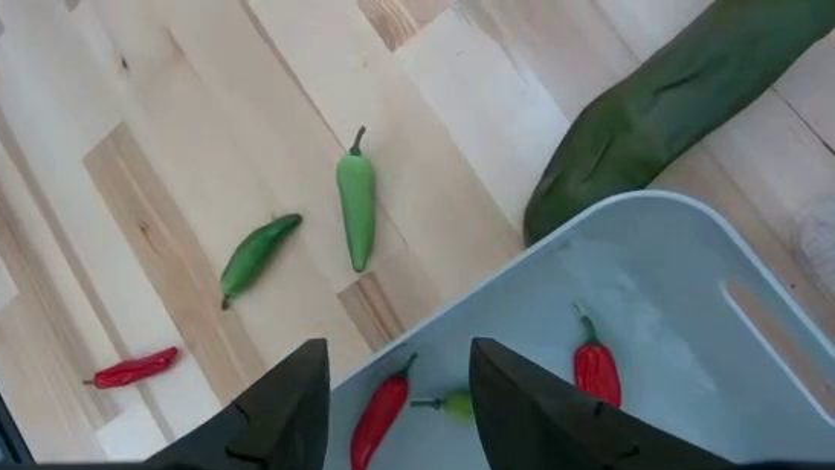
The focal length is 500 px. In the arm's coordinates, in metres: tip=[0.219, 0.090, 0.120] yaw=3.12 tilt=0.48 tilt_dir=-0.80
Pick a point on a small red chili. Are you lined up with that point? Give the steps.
Small red chili: at (596, 368)
Spot straight below the gripper: (470, 314)
Offset right in the picture ≈ 0.051 m
Offset up in the picture ≈ -0.019 m
Picture right, in the arm's axes = (cos(yaw), sin(yaw)) = (cos(3.12), sin(3.12)) = (-1.000, 0.022)
Picture up, in the arm's axes = (-sin(yaw), cos(yaw)) = (-0.022, -1.000)
Move = offset right * picture right + offset up * picture up = 0.051 * (-1.000, 0.022) + (-0.019) * (-0.022, -1.000) = (-0.051, 0.020) m
New position = tip + move = (0.219, 0.090) + (-0.051, 0.020) = (0.168, 0.110) m
Distance to move = sqrt((-0.051)^2 + 0.020^2) = 0.055 m
Lined up (within 0.02 m)? 0.055 >= 0.02, so no
